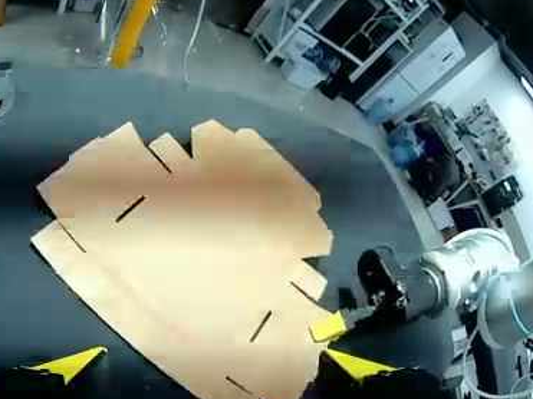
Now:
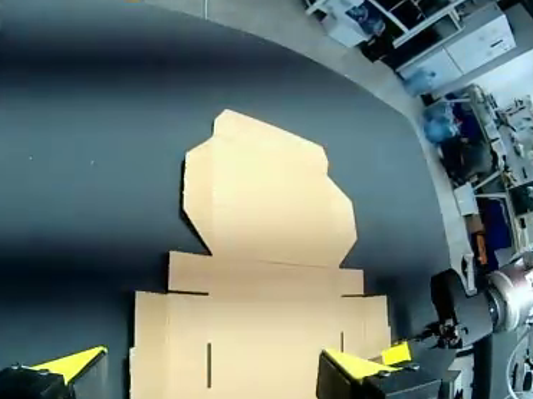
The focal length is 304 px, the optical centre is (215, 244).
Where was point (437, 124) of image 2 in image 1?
[401, 148]
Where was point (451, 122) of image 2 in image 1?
[415, 143]
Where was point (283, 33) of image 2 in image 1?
[246, 85]
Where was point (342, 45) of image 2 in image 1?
[302, 88]
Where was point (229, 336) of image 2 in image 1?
[254, 352]
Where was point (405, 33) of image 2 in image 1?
[360, 66]
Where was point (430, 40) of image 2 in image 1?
[384, 68]
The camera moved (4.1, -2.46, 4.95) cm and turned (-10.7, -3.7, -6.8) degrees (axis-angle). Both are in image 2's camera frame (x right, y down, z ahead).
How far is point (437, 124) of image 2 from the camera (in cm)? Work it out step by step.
Match in image 1: (401, 148)
Lens distortion: too large to triangulate
Depth by eye ≈ 271.3 cm
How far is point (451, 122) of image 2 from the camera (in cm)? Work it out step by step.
Match in image 1: (415, 143)
Lens distortion: too large to triangulate
Depth by eye ≈ 257.0 cm
